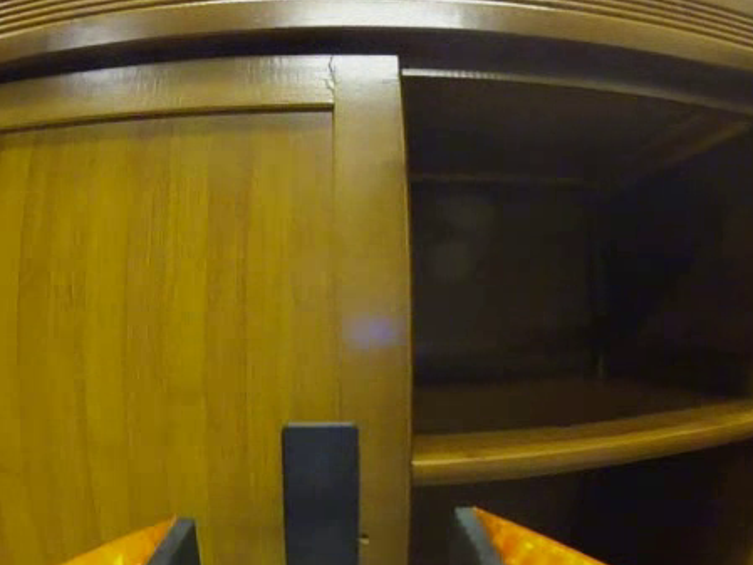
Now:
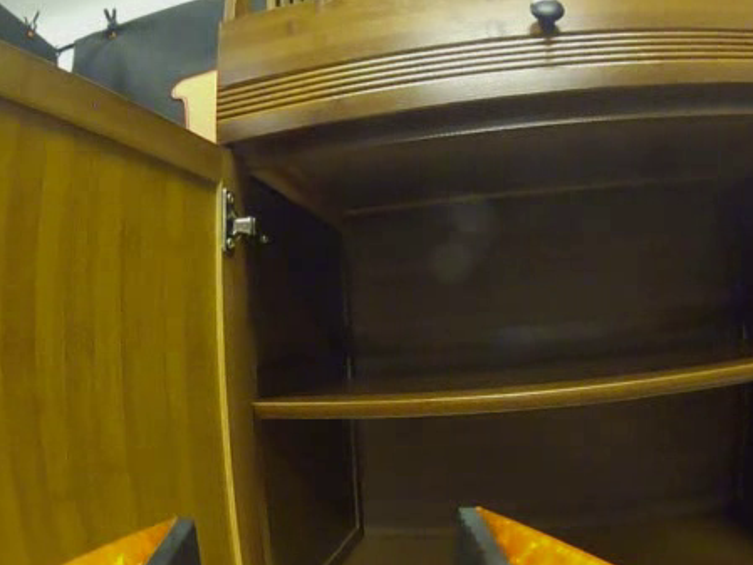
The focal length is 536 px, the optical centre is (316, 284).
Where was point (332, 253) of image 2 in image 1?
hidden
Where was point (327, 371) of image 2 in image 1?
hidden
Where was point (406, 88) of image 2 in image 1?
[185, 8]
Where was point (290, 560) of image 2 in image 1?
out of view
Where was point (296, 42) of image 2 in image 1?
out of view
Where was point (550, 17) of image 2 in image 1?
out of view
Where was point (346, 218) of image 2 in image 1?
hidden
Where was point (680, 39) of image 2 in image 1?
out of view
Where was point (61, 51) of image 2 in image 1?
out of view
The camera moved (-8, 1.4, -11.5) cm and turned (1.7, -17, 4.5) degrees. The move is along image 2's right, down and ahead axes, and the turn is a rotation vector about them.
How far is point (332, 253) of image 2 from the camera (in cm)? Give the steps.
Same point in image 1: hidden, so can't triangulate
Estimated depth: about 70.1 cm
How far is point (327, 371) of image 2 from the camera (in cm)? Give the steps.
Same point in image 1: hidden, so can't triangulate
Estimated depth: about 63.8 cm
